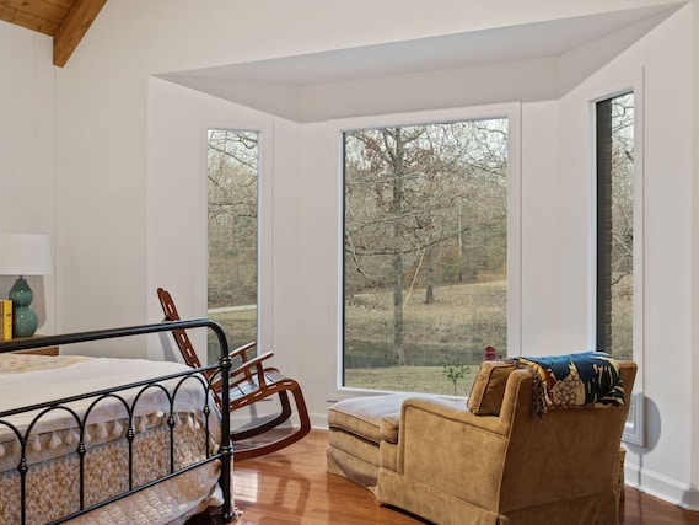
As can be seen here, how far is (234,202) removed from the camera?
17.0 ft

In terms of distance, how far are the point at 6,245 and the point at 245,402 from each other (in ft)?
6.20

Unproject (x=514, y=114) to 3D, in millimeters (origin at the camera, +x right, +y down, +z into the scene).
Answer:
(1062, -951, 4663)

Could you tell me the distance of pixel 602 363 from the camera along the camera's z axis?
2.96 meters

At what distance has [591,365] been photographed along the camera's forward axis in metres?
2.93

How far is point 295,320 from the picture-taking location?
5.27 meters

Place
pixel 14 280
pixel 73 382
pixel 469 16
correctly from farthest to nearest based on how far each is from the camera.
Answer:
pixel 14 280
pixel 469 16
pixel 73 382

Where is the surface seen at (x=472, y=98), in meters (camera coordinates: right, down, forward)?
(0.81, -1.08, 4.78)

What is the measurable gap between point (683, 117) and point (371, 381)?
2709mm

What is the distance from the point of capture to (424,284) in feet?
16.5

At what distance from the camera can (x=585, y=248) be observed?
4.32m

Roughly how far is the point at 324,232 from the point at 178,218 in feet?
3.39

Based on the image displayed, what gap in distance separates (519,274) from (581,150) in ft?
2.82

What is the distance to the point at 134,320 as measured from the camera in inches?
196

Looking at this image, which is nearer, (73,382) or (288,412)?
(73,382)

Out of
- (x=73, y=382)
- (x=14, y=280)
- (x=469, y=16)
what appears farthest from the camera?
(x=14, y=280)

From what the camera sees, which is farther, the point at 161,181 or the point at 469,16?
the point at 161,181

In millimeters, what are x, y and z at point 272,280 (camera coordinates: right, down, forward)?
(-555, 132, 5173)

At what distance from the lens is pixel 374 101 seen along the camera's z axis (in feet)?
16.6

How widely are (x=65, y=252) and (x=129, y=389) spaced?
2.71m

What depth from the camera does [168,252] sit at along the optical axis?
4.99 metres

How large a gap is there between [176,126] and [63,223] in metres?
1.11
